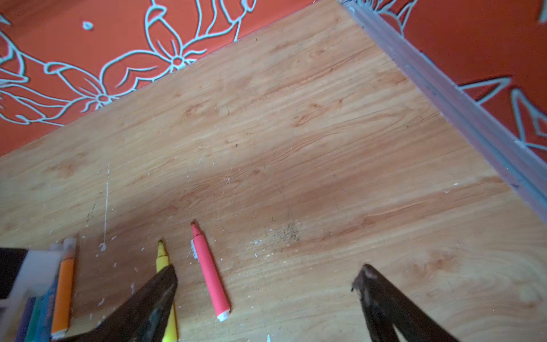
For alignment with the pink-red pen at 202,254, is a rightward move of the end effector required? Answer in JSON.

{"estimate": false}

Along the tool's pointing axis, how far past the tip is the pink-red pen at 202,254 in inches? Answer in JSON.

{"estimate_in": 4.5}

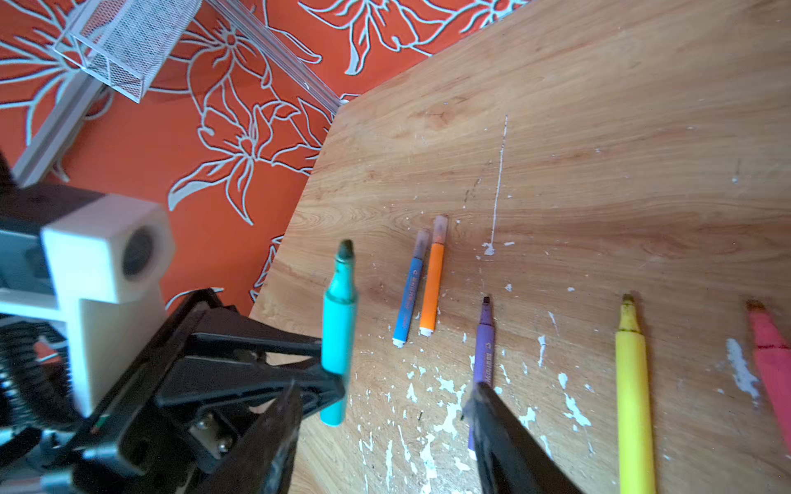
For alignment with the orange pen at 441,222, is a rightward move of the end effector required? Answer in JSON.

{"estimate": true}

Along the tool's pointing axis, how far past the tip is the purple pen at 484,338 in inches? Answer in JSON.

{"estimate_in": 4.8}

